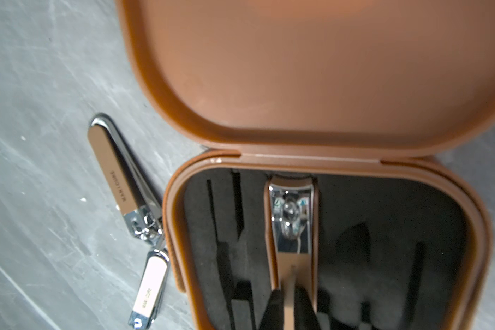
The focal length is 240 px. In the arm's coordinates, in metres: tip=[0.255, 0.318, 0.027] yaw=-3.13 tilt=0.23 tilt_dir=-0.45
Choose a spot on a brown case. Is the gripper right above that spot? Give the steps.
Brown case: pixel (340, 67)
Where the gripper would land: (279, 295)
Error right in the picture ~ 0.016 m
Error up in the picture ~ 0.083 m
Picture right, in the arm's axes = (cos(yaw), sin(yaw)) = (cos(-3.13), sin(-3.13)) = (-1.000, -0.012)
Picture up, in the arm's axes = (-sin(yaw), cos(yaw)) = (0.012, -1.000)
Move = error right * picture right + error up * picture up = 0.016 * (-1.000, -0.012) + 0.083 * (0.012, -1.000) = (-0.015, -0.083) m
New position = tip + move = (0.255, 0.318) + (-0.015, -0.083) = (0.240, 0.235) m
Distance to move = sqrt((-0.015)**2 + (-0.083)**2) = 0.084 m
Lined up (within 0.02 m)? 0.084 >= 0.02, so no
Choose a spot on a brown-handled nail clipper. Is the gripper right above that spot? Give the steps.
Brown-handled nail clipper: pixel (137, 202)
Where the gripper would land: (279, 295)
Error right in the picture ~ -0.068 m
Error up in the picture ~ 0.030 m
Picture right, in the arm's axes = (cos(yaw), sin(yaw)) = (cos(-3.13), sin(-3.13)) = (-1.000, -0.012)
Picture up, in the arm's axes = (-sin(yaw), cos(yaw)) = (0.012, -1.000)
Move = error right * picture right + error up * picture up = -0.068 * (-1.000, -0.012) + 0.030 * (0.012, -1.000) = (0.068, -0.029) m
New position = tip + move = (0.255, 0.318) + (0.068, -0.029) = (0.323, 0.289) m
Distance to move = sqrt(0.068**2 + (-0.029)**2) = 0.074 m
Lined up (within 0.02 m)? 0.074 >= 0.02, so no
